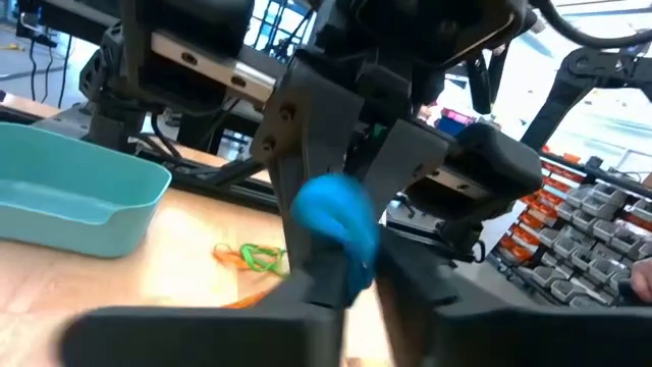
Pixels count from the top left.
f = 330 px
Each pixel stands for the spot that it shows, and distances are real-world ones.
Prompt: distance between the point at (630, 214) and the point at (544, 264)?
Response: roughly 75.0 cm

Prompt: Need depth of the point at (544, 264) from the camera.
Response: roughly 292.0 cm

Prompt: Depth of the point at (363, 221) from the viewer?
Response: roughly 10.0 cm

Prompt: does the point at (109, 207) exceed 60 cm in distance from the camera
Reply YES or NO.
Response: NO

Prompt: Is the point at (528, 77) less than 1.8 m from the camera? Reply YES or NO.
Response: NO

